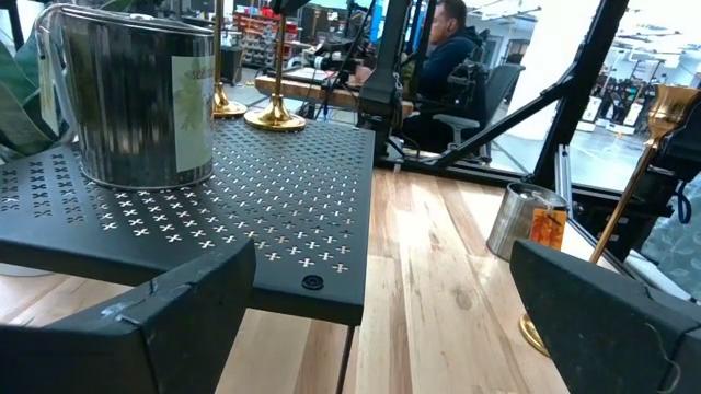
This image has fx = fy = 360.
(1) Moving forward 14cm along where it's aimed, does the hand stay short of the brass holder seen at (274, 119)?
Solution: yes
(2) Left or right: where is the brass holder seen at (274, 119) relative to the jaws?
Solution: Left, I think.
